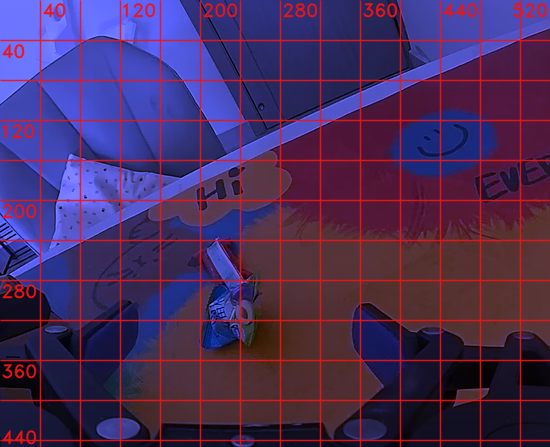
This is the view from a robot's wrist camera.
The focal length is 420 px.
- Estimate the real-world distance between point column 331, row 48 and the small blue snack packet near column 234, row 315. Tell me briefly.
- Roughly 173.5 cm in a straight line.
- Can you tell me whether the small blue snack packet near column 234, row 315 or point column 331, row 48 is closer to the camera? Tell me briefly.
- Pretty sure it's the small blue snack packet near column 234, row 315.
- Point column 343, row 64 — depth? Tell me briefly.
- I'd estimate 181.0 cm.
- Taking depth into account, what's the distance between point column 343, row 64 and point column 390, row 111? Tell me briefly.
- Best guess: 155.7 cm.
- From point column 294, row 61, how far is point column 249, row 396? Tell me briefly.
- They're about 173.7 cm apart.
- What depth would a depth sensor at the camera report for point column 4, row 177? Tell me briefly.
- About 68.8 cm.
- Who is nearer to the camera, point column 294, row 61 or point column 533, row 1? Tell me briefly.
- Going with point column 533, row 1.
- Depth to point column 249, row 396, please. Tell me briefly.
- Maybe 24.0 cm.
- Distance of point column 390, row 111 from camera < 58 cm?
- yes
